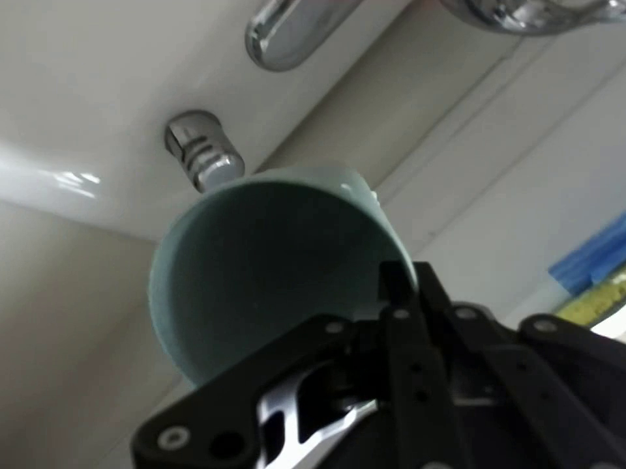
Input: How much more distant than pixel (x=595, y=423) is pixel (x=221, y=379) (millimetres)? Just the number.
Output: 23
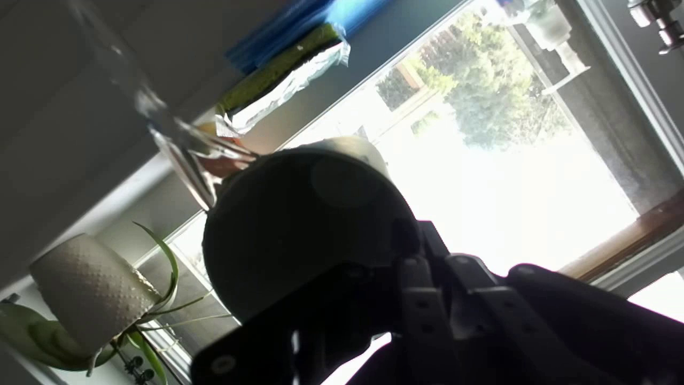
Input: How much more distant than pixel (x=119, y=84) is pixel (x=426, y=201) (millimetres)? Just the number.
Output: 184
